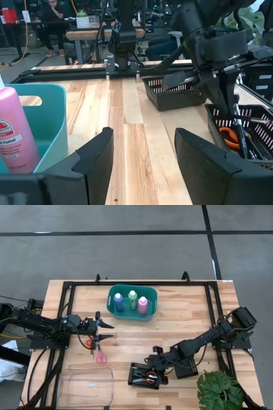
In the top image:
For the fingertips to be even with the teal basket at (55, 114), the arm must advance 8.3in.
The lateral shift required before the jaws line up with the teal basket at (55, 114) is 5.8in left.
